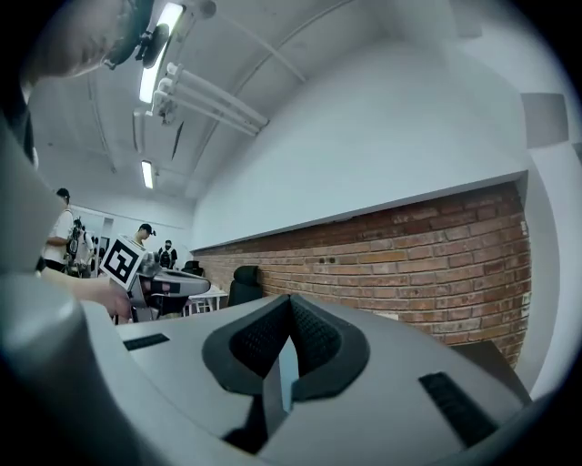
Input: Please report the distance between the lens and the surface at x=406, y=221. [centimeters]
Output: Approximately 54.1 cm.
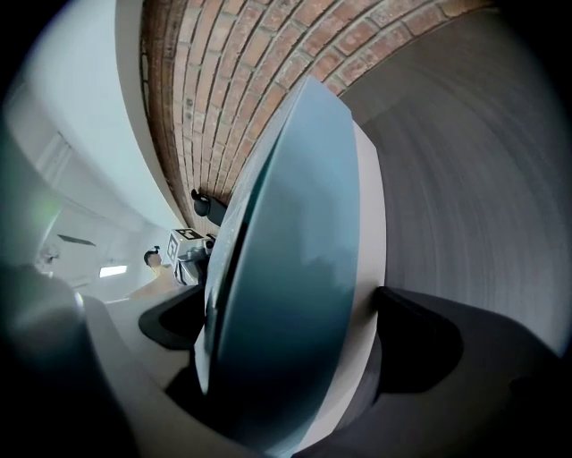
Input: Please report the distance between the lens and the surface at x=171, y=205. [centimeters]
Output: Approximately 115.9 cm.
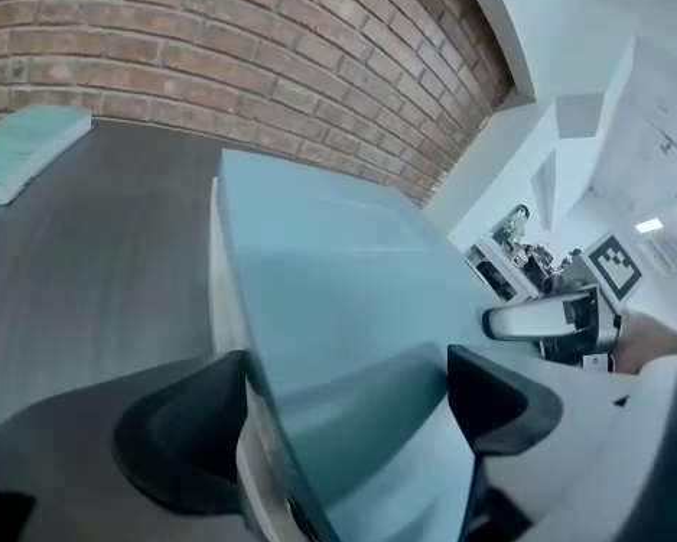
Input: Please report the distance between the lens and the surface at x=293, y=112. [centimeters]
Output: Approximately 43.9 cm.
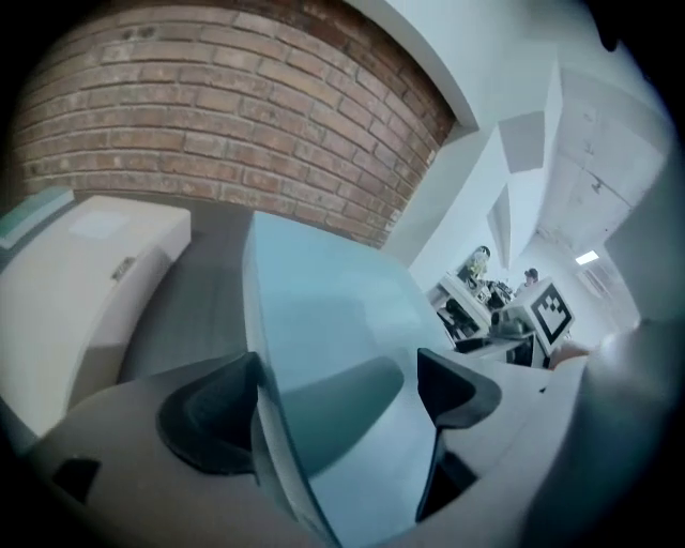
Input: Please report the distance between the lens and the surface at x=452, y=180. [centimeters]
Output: Approximately 51.4 cm.
